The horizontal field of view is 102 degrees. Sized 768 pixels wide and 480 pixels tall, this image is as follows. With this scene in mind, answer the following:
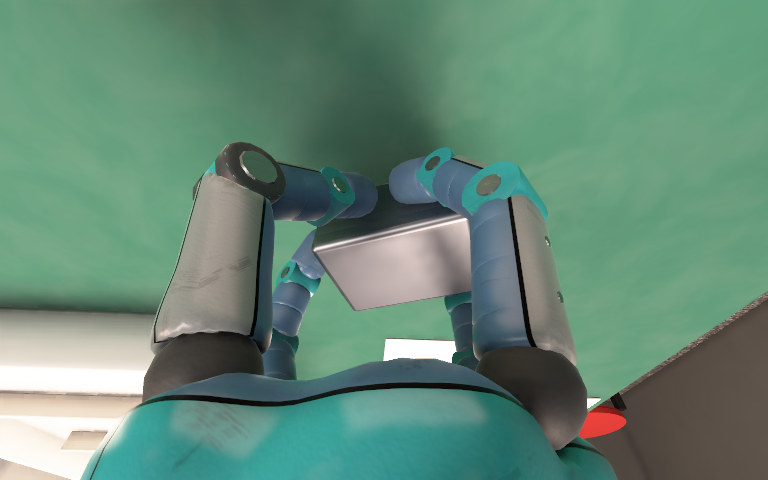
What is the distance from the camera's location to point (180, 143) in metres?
0.152

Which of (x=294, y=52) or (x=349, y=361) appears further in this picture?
(x=349, y=361)

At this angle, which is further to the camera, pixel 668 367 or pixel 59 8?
pixel 668 367

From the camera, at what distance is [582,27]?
0.117 meters

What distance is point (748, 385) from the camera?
1.514 meters

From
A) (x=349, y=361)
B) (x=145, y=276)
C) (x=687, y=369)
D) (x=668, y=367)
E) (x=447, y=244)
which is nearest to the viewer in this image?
(x=447, y=244)

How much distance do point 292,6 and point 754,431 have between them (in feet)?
8.078

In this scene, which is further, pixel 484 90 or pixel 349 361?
pixel 349 361

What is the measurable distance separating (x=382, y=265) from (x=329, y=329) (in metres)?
0.173

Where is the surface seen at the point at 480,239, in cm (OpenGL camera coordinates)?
(2.0, 0.0, -6.4)

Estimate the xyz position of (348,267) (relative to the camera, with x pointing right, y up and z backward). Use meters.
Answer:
(-0.014, -0.011, -0.120)

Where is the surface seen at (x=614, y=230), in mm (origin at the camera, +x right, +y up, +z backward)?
(138, 6, -187)

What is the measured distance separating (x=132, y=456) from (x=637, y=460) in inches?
120.15

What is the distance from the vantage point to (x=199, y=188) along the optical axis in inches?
2.50

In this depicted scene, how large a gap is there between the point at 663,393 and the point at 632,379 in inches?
91.84

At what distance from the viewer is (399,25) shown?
118 mm

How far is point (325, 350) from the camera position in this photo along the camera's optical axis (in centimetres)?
29.7

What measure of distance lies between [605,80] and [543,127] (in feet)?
0.090

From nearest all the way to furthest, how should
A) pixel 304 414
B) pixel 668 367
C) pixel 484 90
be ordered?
pixel 304 414, pixel 484 90, pixel 668 367

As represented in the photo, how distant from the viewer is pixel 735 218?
0.180m

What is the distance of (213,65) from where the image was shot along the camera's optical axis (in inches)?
5.03

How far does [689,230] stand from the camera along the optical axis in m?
0.187
